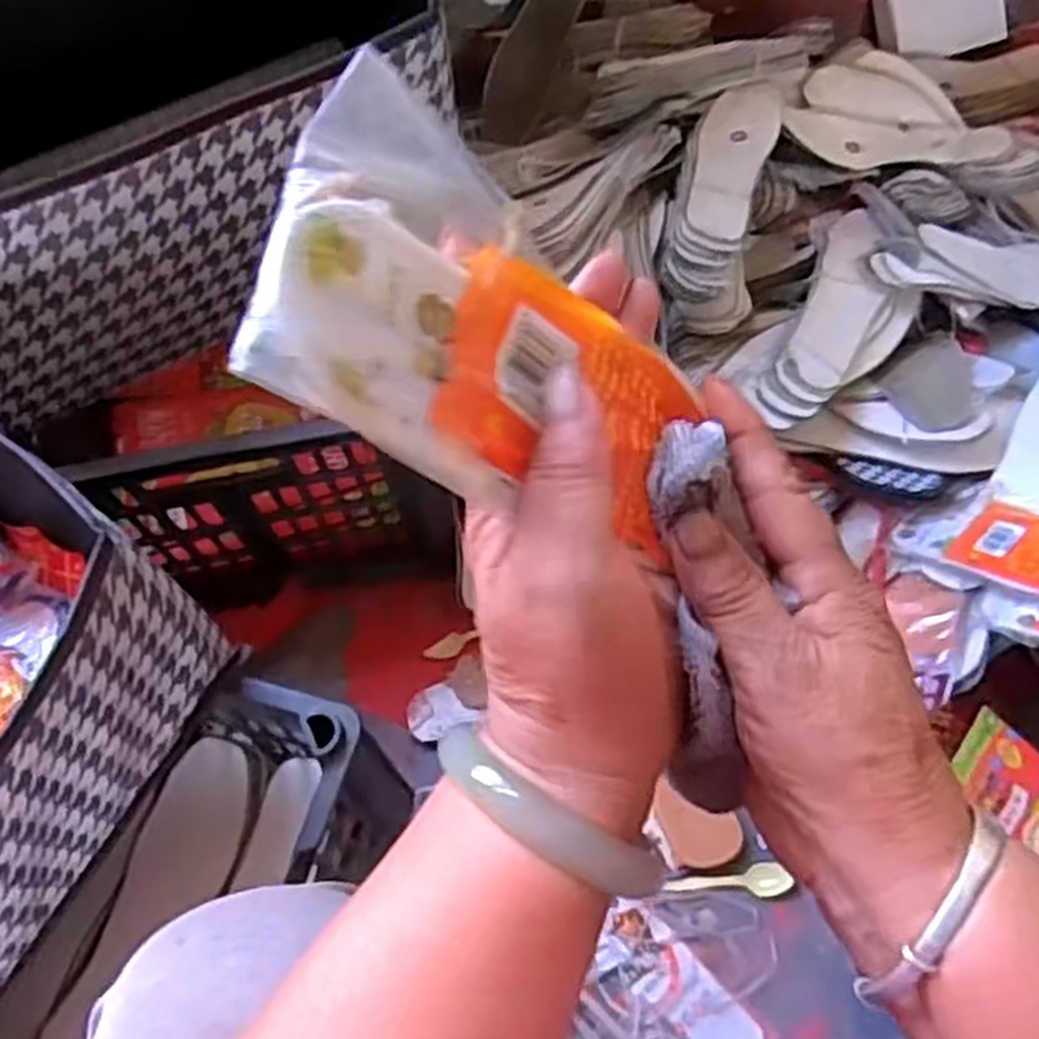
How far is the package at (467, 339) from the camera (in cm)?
25.3
